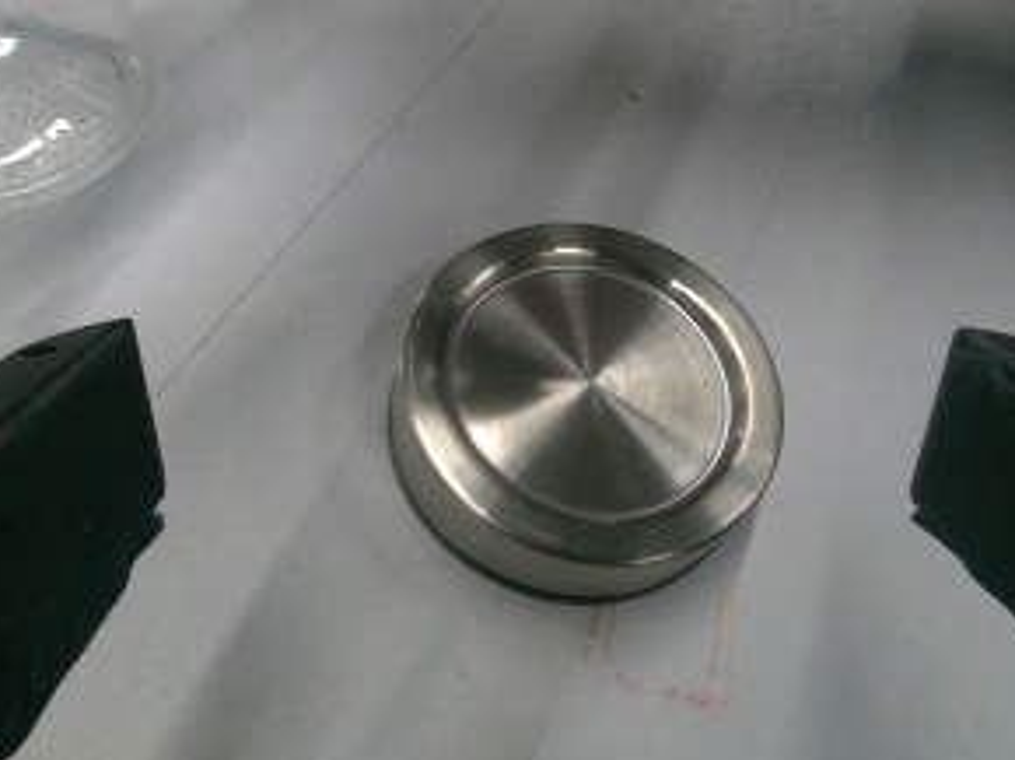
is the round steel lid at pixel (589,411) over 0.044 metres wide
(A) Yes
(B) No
(A) Yes
